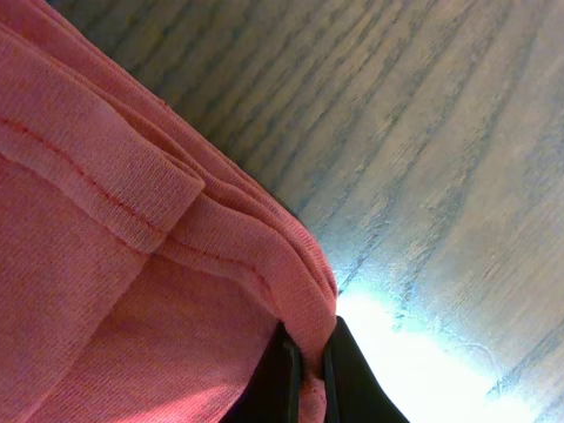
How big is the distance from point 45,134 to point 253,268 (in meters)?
0.05

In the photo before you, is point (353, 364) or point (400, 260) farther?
point (400, 260)

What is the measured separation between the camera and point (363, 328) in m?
0.10

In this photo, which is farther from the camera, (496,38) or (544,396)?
(544,396)

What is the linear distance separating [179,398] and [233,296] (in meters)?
0.03

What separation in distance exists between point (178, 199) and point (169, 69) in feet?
0.09

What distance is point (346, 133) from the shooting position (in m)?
0.09

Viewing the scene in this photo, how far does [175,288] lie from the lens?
93mm

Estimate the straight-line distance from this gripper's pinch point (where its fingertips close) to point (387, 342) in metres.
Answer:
0.03

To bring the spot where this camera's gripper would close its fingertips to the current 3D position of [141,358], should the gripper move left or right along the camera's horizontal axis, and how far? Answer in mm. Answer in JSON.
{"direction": "left", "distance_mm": 41}

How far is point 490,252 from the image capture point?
0.351ft

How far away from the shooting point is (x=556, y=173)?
0.11 metres

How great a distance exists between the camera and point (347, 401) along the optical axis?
60mm

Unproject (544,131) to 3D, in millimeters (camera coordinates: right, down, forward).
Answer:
(76, -23, 103)

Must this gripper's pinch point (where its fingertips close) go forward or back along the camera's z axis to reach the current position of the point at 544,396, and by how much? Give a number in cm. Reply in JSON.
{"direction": "forward", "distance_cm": 2.6}

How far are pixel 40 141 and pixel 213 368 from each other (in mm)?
65

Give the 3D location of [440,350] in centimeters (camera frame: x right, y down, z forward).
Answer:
(4.7, 4.1, 11.0)

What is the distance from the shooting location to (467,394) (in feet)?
0.38

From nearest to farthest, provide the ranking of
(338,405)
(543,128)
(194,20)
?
(338,405) → (194,20) → (543,128)

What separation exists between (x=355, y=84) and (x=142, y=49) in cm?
4.8

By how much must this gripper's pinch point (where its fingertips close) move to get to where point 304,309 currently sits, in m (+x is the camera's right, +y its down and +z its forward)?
(-0.002, -0.012, -0.006)

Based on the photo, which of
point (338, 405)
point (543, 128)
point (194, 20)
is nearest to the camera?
point (338, 405)

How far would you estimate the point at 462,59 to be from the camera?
0.313 ft

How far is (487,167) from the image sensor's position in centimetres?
10.2

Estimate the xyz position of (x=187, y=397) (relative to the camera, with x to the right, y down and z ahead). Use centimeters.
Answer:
(-2.4, 4.7, 9.9)

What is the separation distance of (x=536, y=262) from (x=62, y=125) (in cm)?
13.0
